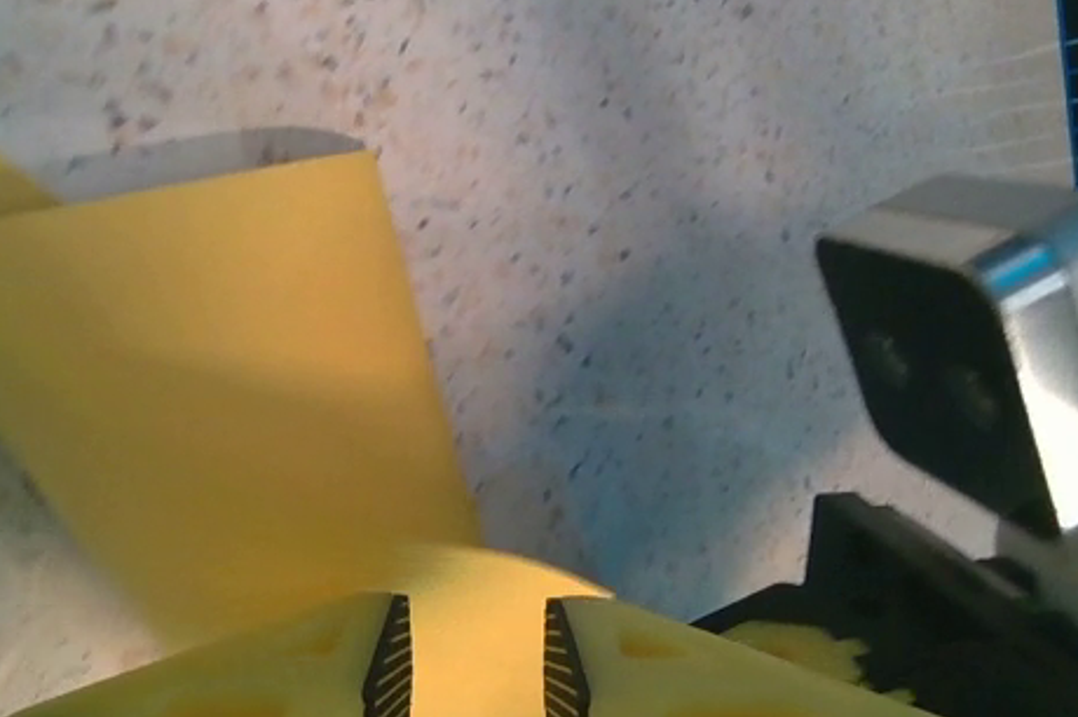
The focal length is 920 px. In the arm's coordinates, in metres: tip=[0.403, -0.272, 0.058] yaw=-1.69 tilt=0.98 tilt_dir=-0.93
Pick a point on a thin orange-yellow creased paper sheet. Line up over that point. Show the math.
Thin orange-yellow creased paper sheet: pixel (198, 357)
Where the gripper would land: (249, 588)
Gap right in the image ≈ -0.010 m
Gap up in the image ≈ 0.031 m
Image right, in the arm's axes = (cos(yaw), sin(yaw)) = (cos(-1.69), sin(-1.69)) = (-0.119, -0.993)
Image up, in the arm's axes = (-sin(yaw), cos(yaw)) = (0.993, -0.119)
Move = gap right · image right + gap up · image up = -0.010 · (-0.119, -0.993) + 0.031 · (0.993, -0.119) = (0.032, 0.006) m
Goal = tip + move = (0.403, -0.272) + (0.032, 0.006) = (0.435, -0.266) m
Length of the move = √(0.032² + 0.006²) = 0.033 m
Already lined up (within 0.02 m)? 0.033 ≥ 0.02, so no
